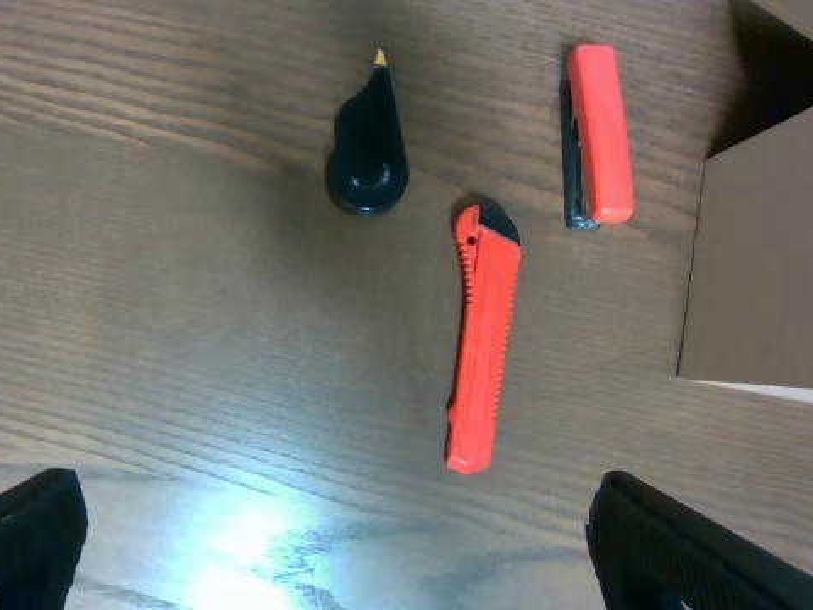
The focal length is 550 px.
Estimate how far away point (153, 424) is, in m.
0.307
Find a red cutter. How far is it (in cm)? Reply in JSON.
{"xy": [485, 231], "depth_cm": 30.7}
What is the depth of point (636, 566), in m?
0.082
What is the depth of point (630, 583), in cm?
8.4
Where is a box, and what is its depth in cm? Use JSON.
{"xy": [786, 185], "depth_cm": 26.3}
